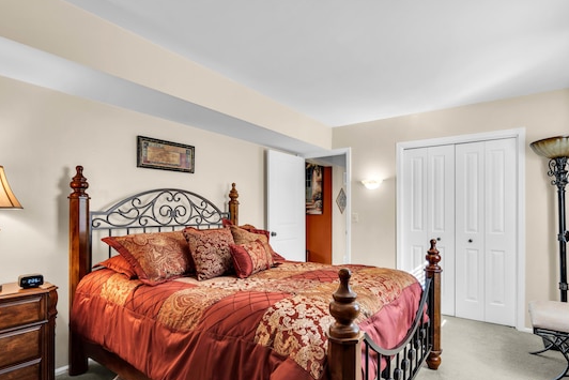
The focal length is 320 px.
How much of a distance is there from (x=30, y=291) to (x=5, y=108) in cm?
126

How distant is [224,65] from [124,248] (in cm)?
169

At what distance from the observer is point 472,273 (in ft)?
11.6

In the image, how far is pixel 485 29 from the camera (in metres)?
2.18

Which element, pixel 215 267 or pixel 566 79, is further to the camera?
pixel 566 79

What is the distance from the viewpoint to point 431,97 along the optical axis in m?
3.46

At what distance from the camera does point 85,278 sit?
98.1 inches

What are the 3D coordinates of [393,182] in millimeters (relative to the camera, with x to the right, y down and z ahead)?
(1430, -94, 4151)

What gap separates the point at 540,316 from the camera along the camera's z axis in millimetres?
2257

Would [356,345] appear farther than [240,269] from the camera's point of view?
No

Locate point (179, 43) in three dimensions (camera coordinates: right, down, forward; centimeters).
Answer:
(-78, -109, 253)

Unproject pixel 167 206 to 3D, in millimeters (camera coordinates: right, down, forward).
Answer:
(-1145, 165, 3266)

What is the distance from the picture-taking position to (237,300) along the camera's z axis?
5.67 feet

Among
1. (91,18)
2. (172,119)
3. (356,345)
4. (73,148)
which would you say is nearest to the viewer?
(356,345)

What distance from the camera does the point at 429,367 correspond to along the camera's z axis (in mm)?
2409

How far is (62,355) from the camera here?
257 centimetres

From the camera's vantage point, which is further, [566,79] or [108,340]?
[566,79]

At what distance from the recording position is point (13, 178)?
93.9 inches

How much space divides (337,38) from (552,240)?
2.91m

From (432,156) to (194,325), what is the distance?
336cm

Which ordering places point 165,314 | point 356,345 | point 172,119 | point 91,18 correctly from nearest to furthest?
point 356,345 < point 165,314 < point 91,18 < point 172,119

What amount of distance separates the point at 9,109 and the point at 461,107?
13.7ft

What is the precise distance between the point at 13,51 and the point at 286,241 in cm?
326
